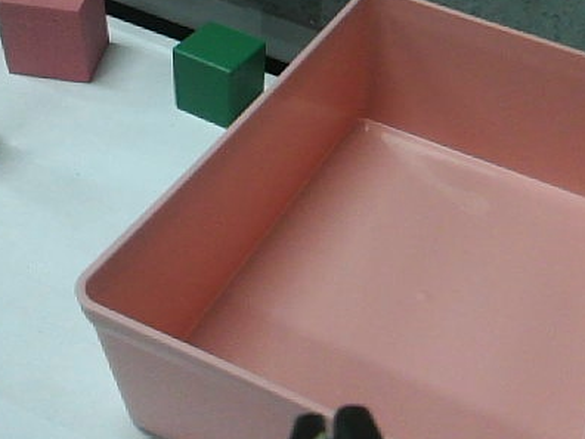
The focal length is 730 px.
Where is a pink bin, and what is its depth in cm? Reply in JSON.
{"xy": [443, 232], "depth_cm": 48.2}
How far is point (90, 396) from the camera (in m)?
0.38
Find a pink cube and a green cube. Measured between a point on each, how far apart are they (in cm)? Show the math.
Pink cube: pixel (49, 5), depth ≈ 50.5 cm
Green cube: pixel (217, 62), depth ≈ 50.3 cm
Difference across the image ≈ 12.3 cm
Depth difference = 50.5 - 50.3 = 0.2 cm
Distance = √(difference across the image² + depth difference²) = √(12.3² + 0.2²) = 12.3 cm
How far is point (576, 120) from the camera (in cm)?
48.7
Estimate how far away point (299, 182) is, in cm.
48.5
